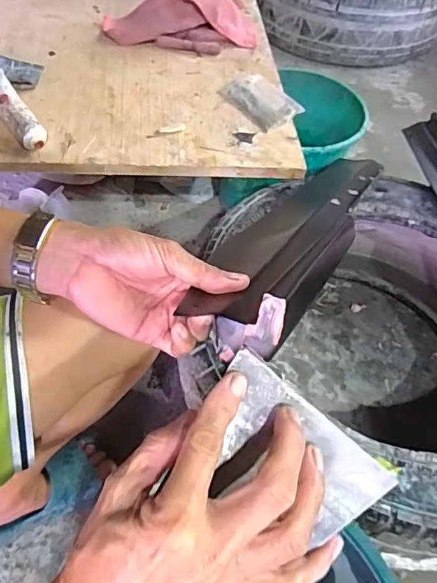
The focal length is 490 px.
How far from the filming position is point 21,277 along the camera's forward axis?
336 mm

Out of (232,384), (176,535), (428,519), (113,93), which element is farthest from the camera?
(113,93)

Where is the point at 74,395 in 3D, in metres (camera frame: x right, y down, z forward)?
(-0.162, 0.115, 0.529)

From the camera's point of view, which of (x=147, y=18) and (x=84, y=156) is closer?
(x=84, y=156)

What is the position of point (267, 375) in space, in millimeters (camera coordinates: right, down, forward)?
(25, 48, 294)

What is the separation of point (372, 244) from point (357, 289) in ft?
0.329

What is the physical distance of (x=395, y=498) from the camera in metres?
0.599

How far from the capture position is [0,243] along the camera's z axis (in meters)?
0.338

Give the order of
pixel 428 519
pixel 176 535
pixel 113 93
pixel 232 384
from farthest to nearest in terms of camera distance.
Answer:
pixel 113 93 → pixel 428 519 → pixel 232 384 → pixel 176 535

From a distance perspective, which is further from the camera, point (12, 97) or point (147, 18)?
point (147, 18)

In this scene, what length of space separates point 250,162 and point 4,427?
1.497ft

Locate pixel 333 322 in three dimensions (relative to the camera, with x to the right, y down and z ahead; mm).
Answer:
(210, 57, 1004)

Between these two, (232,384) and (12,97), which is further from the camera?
(12,97)

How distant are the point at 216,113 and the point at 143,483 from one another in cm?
59.3

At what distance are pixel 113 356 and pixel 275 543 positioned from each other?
30.6 cm

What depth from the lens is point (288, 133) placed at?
72.2 centimetres

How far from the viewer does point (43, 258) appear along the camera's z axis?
33.2 centimetres

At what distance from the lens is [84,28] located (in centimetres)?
82.2

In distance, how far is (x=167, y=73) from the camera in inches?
30.63

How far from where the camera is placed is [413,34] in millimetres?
1508

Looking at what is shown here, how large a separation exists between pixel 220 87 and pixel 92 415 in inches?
20.70

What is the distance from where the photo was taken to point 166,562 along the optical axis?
0.229m
